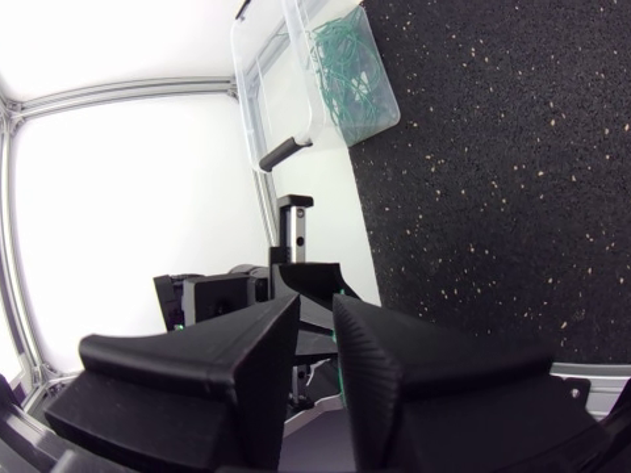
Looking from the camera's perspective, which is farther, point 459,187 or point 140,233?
point 140,233

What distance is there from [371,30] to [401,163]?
22.8cm

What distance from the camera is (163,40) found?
507 mm

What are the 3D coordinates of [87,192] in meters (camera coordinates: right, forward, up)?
(-0.579, 0.591, 0.103)

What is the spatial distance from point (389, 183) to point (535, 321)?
0.299m

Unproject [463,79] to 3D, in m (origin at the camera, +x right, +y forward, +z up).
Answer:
(0.184, 0.302, 0.194)

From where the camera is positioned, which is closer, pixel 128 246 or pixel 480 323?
pixel 480 323

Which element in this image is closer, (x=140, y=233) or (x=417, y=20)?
(x=417, y=20)

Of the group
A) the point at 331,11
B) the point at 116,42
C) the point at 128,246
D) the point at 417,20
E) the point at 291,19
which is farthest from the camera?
the point at 128,246

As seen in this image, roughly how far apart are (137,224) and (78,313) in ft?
0.952

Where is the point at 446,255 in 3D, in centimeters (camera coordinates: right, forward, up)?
(18.4, 39.3, -2.8)

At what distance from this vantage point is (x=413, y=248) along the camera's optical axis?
44.3 centimetres

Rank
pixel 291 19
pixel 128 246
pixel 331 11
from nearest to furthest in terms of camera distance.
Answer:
pixel 291 19 → pixel 331 11 → pixel 128 246

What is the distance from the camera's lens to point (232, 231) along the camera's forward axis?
798 mm

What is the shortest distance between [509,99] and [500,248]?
0.181 meters

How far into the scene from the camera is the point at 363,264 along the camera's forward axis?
55.9 centimetres

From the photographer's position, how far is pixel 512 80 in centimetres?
25.0

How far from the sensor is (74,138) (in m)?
0.563

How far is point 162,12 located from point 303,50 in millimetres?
404

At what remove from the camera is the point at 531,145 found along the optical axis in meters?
0.255

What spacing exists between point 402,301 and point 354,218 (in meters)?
0.178

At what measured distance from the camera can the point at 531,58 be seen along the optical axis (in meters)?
0.219

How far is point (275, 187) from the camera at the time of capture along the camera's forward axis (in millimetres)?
815
